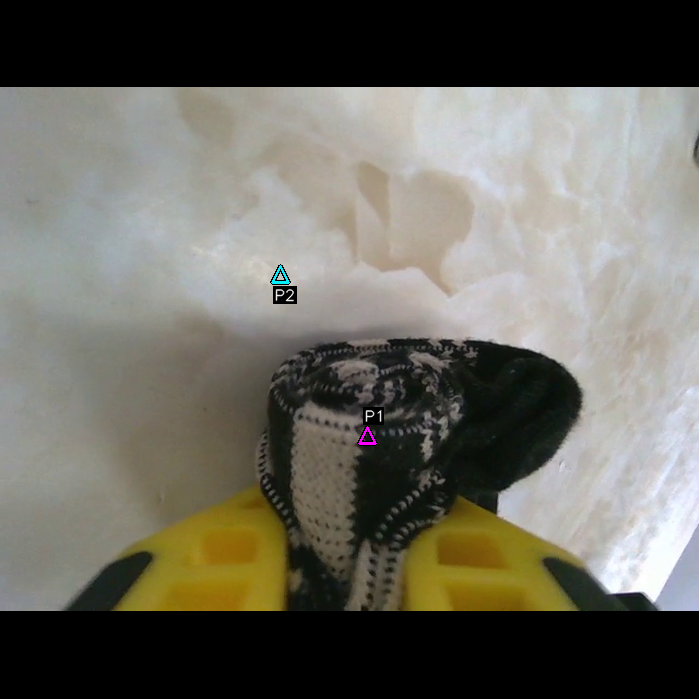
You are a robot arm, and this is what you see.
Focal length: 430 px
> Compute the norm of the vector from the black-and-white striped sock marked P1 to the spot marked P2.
Approx. 4.2cm.
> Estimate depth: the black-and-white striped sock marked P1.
Approx. 6.1cm.
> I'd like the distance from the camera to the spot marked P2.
Approx. 8.8cm.
